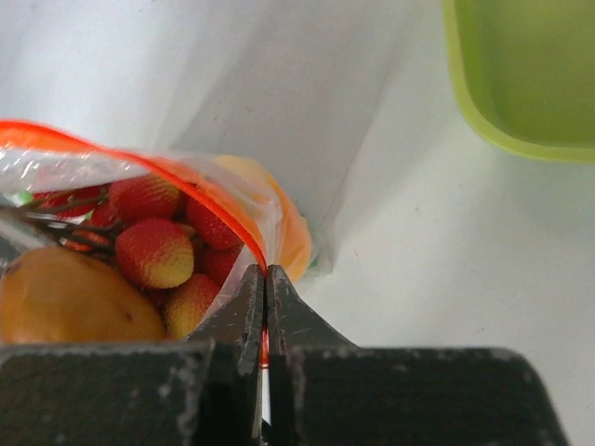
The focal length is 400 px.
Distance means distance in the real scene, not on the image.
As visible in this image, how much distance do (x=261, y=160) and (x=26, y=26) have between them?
1.369ft

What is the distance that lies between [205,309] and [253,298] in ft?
0.35

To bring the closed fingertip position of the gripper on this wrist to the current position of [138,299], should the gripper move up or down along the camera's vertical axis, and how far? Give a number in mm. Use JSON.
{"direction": "down", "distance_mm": 20}

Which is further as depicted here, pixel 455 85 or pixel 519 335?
pixel 519 335

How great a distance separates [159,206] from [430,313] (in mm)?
232

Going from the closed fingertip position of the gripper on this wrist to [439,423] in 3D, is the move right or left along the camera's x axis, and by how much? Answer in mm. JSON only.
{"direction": "right", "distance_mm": 23}

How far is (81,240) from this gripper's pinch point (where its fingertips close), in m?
0.10

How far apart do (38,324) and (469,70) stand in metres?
0.29

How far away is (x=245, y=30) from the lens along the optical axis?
1.335 ft

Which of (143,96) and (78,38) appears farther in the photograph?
(78,38)

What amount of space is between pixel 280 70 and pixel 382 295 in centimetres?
23.3

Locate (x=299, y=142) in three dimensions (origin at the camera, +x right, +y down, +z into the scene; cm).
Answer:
(0.1, -7.5, 37.6)

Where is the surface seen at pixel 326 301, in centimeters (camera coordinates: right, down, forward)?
(2.5, 6.9, 35.4)

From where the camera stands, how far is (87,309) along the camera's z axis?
0.17m

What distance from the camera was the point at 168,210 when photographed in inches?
7.84

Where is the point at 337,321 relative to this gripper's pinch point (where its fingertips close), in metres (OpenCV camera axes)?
(0.046, 0.067, 0.200)

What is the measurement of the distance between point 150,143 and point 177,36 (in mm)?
123

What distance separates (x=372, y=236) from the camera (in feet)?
1.14

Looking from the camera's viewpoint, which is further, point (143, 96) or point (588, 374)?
point (143, 96)

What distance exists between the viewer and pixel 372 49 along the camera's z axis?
14.31 inches

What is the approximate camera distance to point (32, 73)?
50.5 centimetres

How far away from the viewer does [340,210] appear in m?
0.36

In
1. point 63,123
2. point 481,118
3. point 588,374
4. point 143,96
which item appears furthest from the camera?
point 63,123

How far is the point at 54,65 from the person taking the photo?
1.617 ft

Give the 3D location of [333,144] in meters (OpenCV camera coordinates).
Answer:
(0.032, -0.071, 0.366)

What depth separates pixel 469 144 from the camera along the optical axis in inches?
13.01

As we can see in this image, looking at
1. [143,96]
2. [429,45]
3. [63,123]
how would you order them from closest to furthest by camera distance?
[429,45], [143,96], [63,123]
